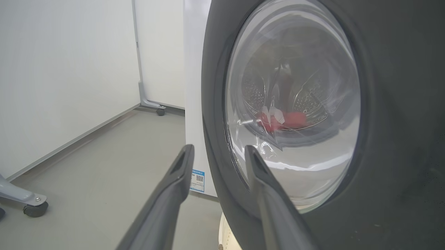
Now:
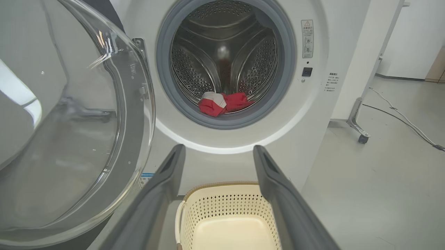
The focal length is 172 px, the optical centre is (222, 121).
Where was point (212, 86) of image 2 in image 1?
[264, 99]
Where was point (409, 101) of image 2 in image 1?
out of view
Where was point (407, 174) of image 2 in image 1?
out of view
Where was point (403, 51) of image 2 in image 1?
out of view
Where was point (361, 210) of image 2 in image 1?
out of view
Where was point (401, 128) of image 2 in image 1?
out of view
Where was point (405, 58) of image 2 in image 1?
out of view
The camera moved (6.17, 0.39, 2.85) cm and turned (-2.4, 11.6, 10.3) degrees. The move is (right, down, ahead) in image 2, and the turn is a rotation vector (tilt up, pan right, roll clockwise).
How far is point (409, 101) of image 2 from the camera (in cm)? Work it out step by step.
Match in image 1: out of view, so can't triangulate
Estimated depth ≈ 172.4 cm
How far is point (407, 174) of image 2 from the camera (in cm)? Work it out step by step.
Match in image 1: out of view, so can't triangulate
Estimated depth ≈ 76.5 cm
